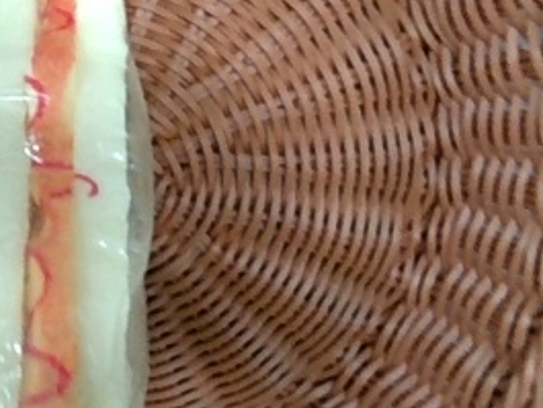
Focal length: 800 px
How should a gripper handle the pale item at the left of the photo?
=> Hold it gently by its sides so it doesn't get squashed or its clear covering torn.
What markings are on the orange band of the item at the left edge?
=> It has curly red squiggles along it.
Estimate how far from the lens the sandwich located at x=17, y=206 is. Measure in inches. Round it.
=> 7
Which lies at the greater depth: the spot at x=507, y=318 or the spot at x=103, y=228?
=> spot at x=507, y=318
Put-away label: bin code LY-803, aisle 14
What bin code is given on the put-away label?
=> LY-803
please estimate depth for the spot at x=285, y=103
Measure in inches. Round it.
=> 10
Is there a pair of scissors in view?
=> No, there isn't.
